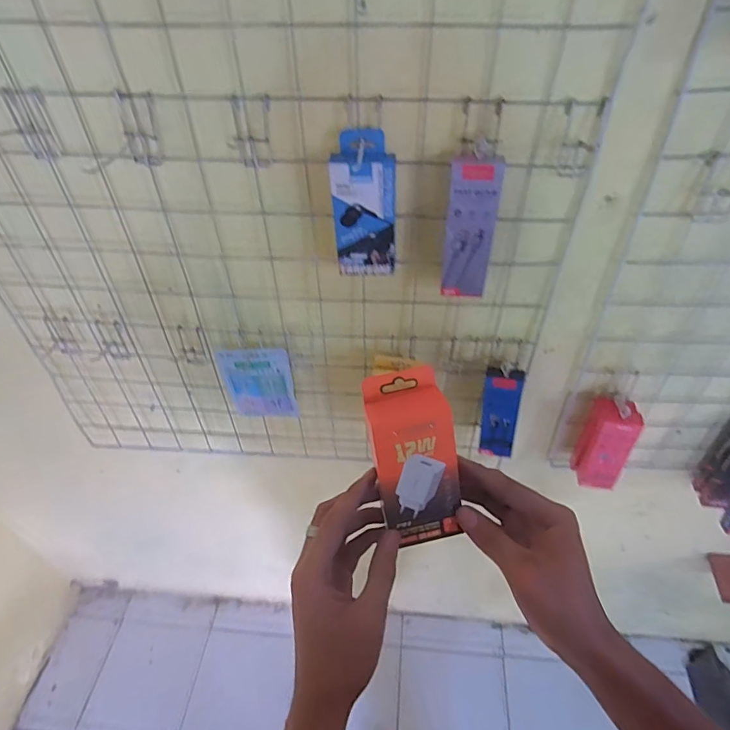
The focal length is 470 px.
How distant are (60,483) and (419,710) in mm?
1222

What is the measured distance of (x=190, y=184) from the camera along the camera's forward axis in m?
0.524

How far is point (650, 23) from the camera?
0.388 meters

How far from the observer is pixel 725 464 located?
2.308ft

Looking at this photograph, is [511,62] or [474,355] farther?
[474,355]

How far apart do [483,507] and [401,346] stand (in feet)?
1.058

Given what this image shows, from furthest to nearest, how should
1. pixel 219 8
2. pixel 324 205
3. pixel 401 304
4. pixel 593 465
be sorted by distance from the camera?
pixel 593 465 → pixel 401 304 → pixel 324 205 → pixel 219 8

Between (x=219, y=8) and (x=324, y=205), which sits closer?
(x=219, y=8)

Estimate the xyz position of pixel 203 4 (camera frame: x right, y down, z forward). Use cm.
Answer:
(-14.0, -31.2, 41.2)

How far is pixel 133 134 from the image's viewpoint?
0.491 m

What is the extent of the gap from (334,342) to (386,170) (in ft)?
0.845

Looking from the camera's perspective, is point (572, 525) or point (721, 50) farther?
point (721, 50)

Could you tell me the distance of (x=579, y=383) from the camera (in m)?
0.668

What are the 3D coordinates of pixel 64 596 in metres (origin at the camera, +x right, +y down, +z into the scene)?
(-0.940, 0.728, 1.443)

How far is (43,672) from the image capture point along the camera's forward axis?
1325 mm

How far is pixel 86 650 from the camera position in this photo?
1.376 meters

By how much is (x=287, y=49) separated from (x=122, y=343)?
1.530ft

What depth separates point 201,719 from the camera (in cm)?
123.3

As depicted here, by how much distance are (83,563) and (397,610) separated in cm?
102.0

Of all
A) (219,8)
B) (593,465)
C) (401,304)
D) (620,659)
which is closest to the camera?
(620,659)

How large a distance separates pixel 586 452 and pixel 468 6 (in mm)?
591

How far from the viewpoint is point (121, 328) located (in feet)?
2.239

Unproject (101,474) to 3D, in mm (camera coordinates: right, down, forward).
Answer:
(-609, 255, 1071)
